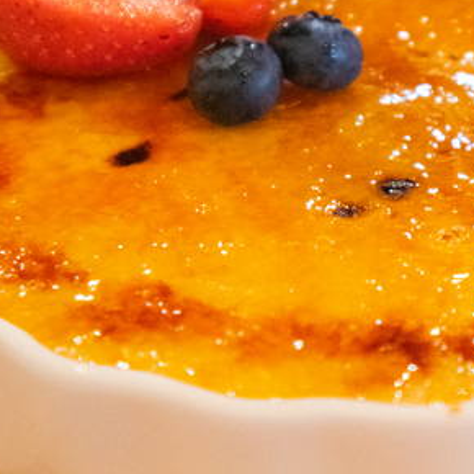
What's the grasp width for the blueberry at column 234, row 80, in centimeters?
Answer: 1.2 centimeters
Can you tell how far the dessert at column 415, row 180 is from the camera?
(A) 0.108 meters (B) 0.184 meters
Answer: B
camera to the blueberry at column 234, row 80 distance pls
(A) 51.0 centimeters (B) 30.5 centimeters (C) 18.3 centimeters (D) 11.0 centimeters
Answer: C
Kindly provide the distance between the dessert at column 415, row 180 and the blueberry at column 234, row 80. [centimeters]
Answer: 2.5 centimeters
